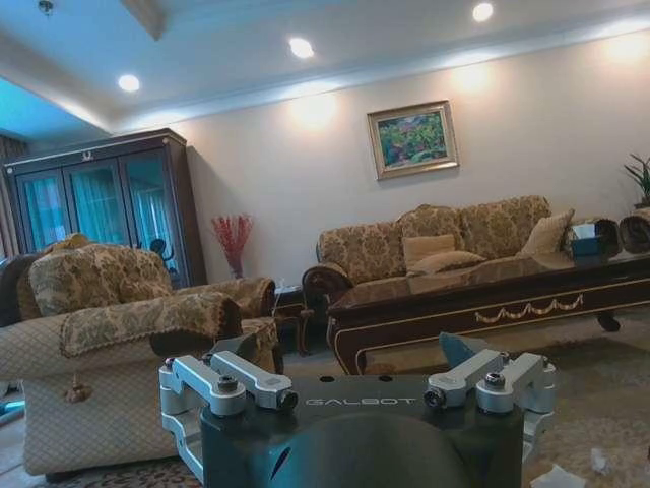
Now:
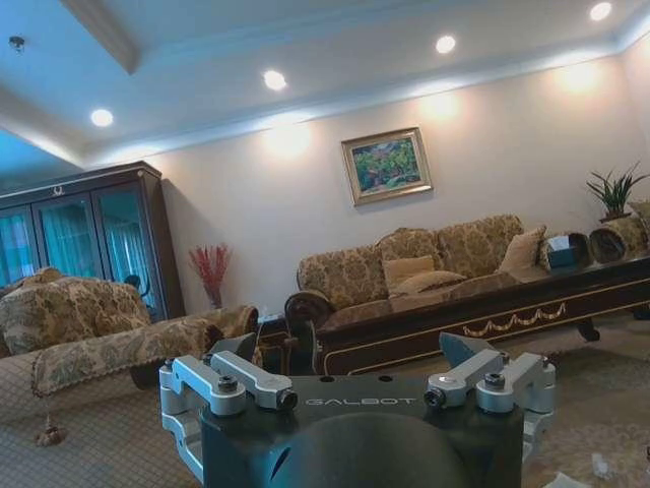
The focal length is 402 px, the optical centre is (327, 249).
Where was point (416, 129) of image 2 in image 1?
[446, 102]
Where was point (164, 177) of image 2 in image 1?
[188, 144]
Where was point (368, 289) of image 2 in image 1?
[386, 265]
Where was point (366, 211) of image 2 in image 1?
[389, 186]
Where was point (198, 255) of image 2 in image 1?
[220, 224]
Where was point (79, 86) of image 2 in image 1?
[107, 51]
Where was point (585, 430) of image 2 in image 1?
[590, 423]
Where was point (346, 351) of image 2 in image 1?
[357, 329]
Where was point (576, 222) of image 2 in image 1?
[608, 205]
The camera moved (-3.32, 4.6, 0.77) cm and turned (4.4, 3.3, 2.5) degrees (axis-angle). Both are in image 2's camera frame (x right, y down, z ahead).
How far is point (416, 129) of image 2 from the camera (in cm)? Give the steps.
In image 1: (446, 102)
Lens distortion: small
Corrected for the turn = (446, 102) rotated by (-4.4, -3.3, -2.5) degrees = (413, 134)
Parallax in y = 134 - 129 = 5 px, too small to triangulate
Depth ~ 400.0 cm
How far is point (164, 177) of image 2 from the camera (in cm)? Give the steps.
In image 1: (188, 144)
Lens distortion: small
Corrected for the turn = (188, 144) rotated by (-4.4, -3.3, -2.5) degrees = (160, 181)
Parallax in x = 160 - 164 = -4 px, too small to triangulate
Depth ~ 399.1 cm
